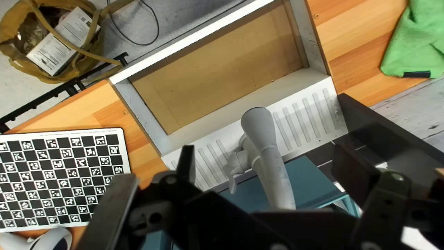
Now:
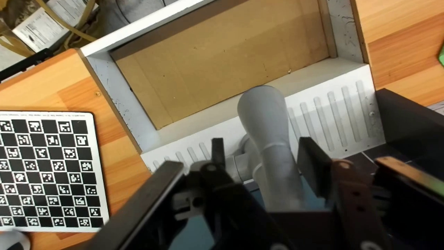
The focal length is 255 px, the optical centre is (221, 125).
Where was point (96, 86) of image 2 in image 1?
[124, 107]
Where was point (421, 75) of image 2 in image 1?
[369, 81]
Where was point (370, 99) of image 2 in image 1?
[334, 101]
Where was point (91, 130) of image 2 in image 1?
[121, 141]
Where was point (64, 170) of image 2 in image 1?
[100, 174]
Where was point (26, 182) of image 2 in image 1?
[69, 186]
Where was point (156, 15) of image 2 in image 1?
[166, 50]
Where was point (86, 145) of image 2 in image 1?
[118, 153]
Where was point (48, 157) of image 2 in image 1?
[86, 165]
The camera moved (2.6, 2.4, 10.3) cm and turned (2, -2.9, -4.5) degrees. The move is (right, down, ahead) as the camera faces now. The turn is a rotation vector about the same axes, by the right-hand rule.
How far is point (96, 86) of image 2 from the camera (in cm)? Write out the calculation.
Match in image 1: (124, 107)
Lens distortion: small
Corrected for the turn = (124, 107) rotated by (-2, 2.9, 4.5) degrees = (140, 109)
Shift in x = 140 − 96 = 44 px
Pixels from centre = 140 − 221 = -81 px
Depth = (focal length × move right − pixels from centre × move ahead) ÷ shift = (255 × 2.6 − (-81) × 10.3) ÷ 44 = (663 − (-834.3)) ÷ 44 = 1497.3 ÷ 44 = 34.0 cm
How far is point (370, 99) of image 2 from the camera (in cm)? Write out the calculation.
Match in image 1: (334, 101)
Lens distortion: small
Corrected for the turn = (334, 101) rotated by (-2, 2.9, 4.5) degrees = (351, 119)
Shift in y = 119 − 99 = 20 px
Pixels from centre = 119 − 125 = -6 px
Depth = (focal length × move down − pixels from centre × move ahead) ÷ shift = (255 × 2.4 − (-6) × 10.3) ÷ 20 = (612 − (-61.8)) ÷ 20 = 673.8 ÷ 20 = 33.7 cm
